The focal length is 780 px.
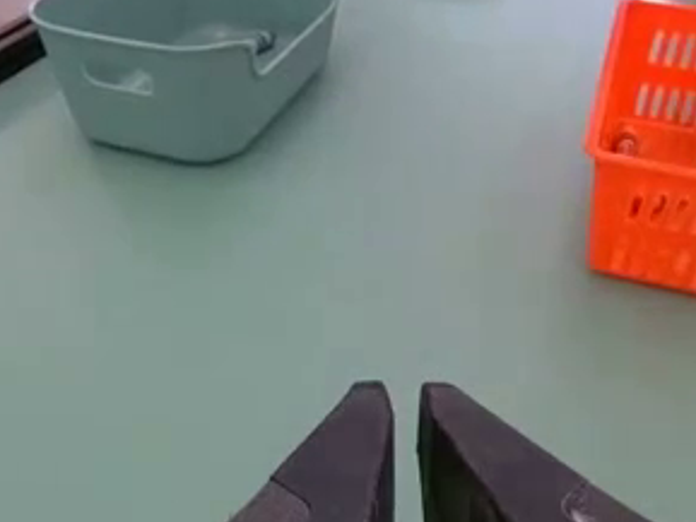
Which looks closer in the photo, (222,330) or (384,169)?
(222,330)

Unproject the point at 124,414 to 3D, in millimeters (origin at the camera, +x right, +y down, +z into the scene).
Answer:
(-76, 52, 261)

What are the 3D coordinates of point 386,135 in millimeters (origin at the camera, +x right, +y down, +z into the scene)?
(19, -63, 399)

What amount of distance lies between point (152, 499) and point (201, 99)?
6.75 inches

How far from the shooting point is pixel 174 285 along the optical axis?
31.3 centimetres

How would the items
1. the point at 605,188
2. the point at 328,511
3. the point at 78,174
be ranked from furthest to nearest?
the point at 78,174 → the point at 605,188 → the point at 328,511

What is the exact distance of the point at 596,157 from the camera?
0.274 metres

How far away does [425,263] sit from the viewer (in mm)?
327

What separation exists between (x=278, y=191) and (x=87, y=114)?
9.3cm

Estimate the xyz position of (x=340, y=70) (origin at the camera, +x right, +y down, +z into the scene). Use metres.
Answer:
(-0.005, -0.109, 0.452)

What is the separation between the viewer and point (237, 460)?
9.76 inches

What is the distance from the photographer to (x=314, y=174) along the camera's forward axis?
37.2 cm

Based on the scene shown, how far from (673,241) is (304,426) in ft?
0.498

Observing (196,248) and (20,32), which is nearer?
(196,248)

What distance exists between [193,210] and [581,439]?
19.1 centimetres

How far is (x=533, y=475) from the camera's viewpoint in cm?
7.6

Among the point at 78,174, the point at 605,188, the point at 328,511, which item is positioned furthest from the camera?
the point at 78,174

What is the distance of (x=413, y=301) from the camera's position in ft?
1.027

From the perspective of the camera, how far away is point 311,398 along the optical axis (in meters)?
0.272

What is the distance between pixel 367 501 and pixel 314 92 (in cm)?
38.1

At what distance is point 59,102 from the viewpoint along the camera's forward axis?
0.415 m

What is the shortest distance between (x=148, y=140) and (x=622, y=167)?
8.06 inches

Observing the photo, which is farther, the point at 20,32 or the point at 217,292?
the point at 20,32
